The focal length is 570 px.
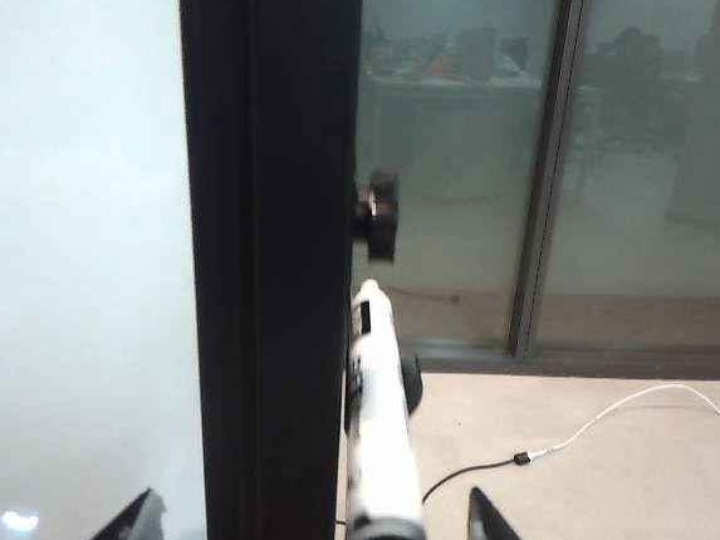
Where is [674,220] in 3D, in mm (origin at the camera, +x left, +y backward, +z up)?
(-879, -1595, 139)

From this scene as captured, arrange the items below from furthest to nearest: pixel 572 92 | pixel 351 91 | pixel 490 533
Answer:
pixel 572 92 > pixel 351 91 > pixel 490 533

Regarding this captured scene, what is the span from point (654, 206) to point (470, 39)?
68.8 centimetres

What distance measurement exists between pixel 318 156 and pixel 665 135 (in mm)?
1641

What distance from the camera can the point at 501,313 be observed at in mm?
1727

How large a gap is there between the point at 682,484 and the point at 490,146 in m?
0.965

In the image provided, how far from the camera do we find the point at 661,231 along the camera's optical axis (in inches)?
63.36

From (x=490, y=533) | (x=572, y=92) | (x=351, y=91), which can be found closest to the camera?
(x=490, y=533)

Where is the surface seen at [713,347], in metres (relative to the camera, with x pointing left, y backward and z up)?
(-1.094, -1.761, -0.240)

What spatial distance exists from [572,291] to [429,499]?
763 mm

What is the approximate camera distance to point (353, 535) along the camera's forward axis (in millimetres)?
102

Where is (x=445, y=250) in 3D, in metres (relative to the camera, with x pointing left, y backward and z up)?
(-0.248, -1.648, 0.056)

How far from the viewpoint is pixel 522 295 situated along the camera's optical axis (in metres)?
1.671

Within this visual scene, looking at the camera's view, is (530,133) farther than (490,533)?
Yes

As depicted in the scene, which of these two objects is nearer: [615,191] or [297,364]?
[297,364]

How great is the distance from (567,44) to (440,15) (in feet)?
1.037

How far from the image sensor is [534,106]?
4.865 ft

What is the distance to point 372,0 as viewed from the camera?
138.5 cm

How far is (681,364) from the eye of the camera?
1750 mm

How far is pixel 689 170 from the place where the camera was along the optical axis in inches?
60.57

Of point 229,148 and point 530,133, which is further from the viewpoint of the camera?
point 530,133

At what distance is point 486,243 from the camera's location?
1.637 m

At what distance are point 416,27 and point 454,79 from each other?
0.521ft
